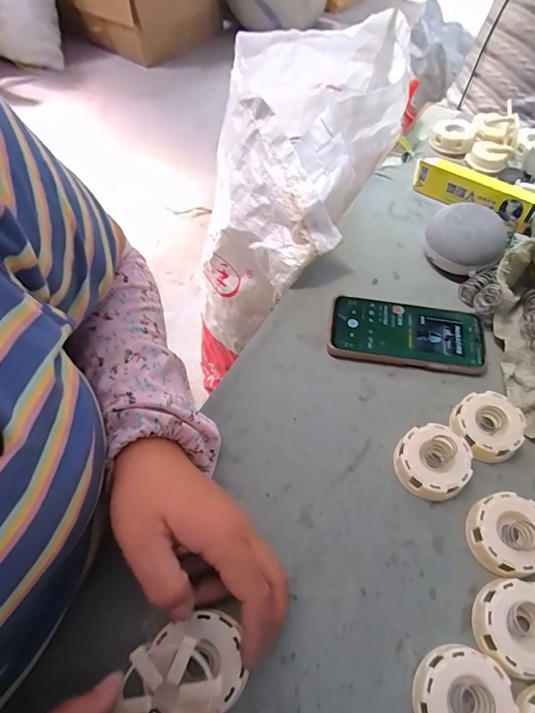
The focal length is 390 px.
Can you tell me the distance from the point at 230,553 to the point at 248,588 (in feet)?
0.085

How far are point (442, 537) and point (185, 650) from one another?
0.687 feet

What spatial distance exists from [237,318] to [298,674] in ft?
1.680

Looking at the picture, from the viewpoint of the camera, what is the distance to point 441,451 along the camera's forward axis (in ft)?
1.056

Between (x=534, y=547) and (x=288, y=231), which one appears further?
(x=288, y=231)

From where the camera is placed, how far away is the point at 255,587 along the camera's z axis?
234mm

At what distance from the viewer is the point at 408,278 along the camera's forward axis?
0.472 meters

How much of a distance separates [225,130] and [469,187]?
309 millimetres

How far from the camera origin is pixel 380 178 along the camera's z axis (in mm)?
594

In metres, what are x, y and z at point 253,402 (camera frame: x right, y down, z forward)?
(-0.010, 0.048, 0.379)

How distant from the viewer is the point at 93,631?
0.267m

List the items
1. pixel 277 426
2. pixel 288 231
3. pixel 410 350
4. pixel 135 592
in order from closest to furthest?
pixel 135 592 → pixel 277 426 → pixel 410 350 → pixel 288 231

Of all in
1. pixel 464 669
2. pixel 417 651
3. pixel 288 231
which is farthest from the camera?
pixel 288 231

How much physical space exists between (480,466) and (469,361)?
0.114 meters

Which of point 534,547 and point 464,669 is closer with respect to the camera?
point 464,669

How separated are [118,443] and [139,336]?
0.108m

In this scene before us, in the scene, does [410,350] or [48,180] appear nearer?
[48,180]

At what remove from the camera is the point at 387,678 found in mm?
233

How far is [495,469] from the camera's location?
0.325 metres

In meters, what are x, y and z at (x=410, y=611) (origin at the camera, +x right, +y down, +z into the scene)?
(0.109, 0.196, 0.259)

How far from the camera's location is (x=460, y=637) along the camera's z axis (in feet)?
0.801

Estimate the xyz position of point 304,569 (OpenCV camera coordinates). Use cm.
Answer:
(2.9, 16.9, 28.4)

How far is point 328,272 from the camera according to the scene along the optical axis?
0.490m
